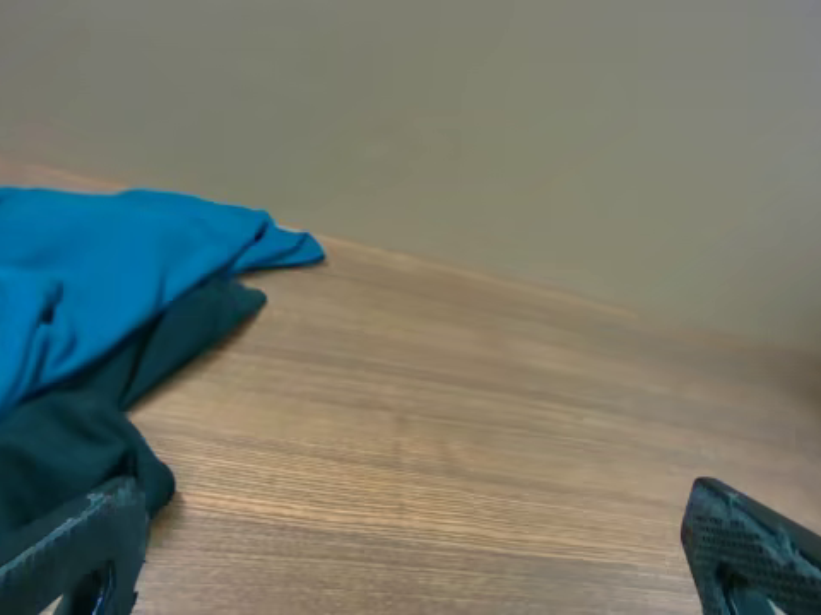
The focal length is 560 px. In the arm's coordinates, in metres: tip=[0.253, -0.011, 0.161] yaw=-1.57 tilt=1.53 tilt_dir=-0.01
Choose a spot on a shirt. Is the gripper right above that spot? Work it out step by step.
Shirt: at (26, 316)
Spot straight below the gripper: below the image
Offset right in the image ≈ -0.185 m
Offset up in the image ≈ 0.195 m
Image right, in the arm's axes = (cos(yaw), sin(yaw)) = (cos(-1.57), sin(-1.57)) = (0.001, -1.000)
Image up, in the arm's axes = (-sin(yaw), cos(yaw)) = (1.000, 0.001)
Move = offset right * image right + offset up * image up = -0.185 * (0.001, -1.000) + 0.195 * (1.000, 0.001) = (0.195, 0.185) m
Target = tip + move = (0.253, -0.011) + (0.195, 0.185) = (0.448, 0.174) m
Distance to move = sqrt(0.195^2 + 0.185^2) = 0.269 m
Lined up (within 0.02 m)? 0.269 >= 0.02, so no
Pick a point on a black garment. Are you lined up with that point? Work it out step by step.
Black garment: at (52, 462)
Spot straight below the gripper: below the image
Offset right in the image ≈ -0.121 m
Offset up in the image ≈ 0.107 m
Image right, in the arm's axes = (cos(yaw), sin(yaw)) = (cos(-1.57), sin(-1.57)) = (0.001, -1.000)
Image up, in the arm's axes = (-sin(yaw), cos(yaw)) = (1.000, 0.001)
Move = offset right * image right + offset up * image up = -0.121 * (0.001, -1.000) + 0.107 * (1.000, 0.001) = (0.107, 0.121) m
Target = tip + move = (0.253, -0.011) + (0.107, 0.121) = (0.360, 0.110) m
Distance to move = sqrt(0.107^2 + 0.121^2) = 0.162 m
Lined up (within 0.02 m)? 0.162 >= 0.02, so no
